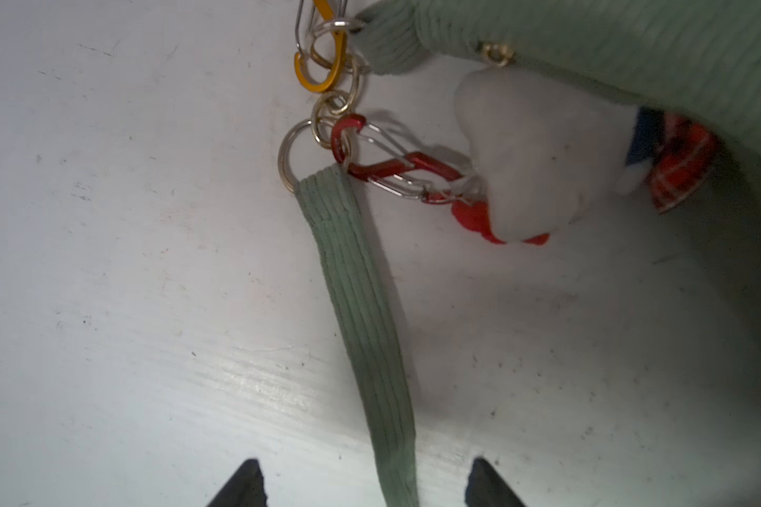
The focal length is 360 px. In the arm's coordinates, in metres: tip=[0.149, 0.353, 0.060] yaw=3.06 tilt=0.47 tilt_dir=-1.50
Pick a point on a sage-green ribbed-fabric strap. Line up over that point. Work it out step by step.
Sage-green ribbed-fabric strap: at (325, 197)
Spot straight below the gripper: (374, 413)
Gap right in the image ≈ -0.018 m
Gap up in the image ≈ 0.078 m
Image right, in the arm's axes = (cos(yaw), sin(yaw)) = (cos(3.06), sin(3.06)) = (-0.997, 0.082)
Image up, in the arm's axes = (-sin(yaw), cos(yaw)) = (-0.082, -0.997)
Move = gap right × image right + gap up × image up = -0.018 × (-0.997, 0.082) + 0.078 × (-0.082, -0.997) = (0.012, -0.079) m
Goal = tip + move = (0.149, 0.353) + (0.012, -0.079) = (0.161, 0.274) m
Distance to move = √(0.012² + (-0.079)²) = 0.080 m
Lined up to begin with (within 0.02 m)? 0.080 ≥ 0.02, so no
